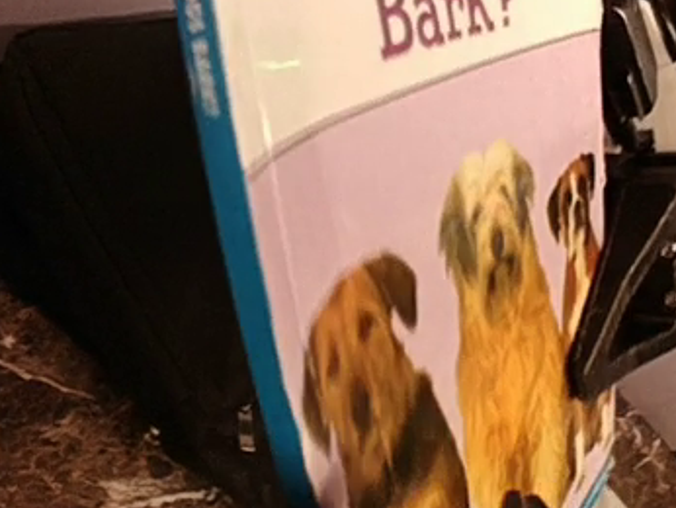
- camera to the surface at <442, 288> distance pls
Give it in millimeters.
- 129 mm
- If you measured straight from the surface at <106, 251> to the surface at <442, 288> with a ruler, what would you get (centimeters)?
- 28.7 cm
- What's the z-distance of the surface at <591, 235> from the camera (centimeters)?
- 19.7 cm
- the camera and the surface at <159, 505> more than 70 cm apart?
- No
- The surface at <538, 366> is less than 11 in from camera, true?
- Yes
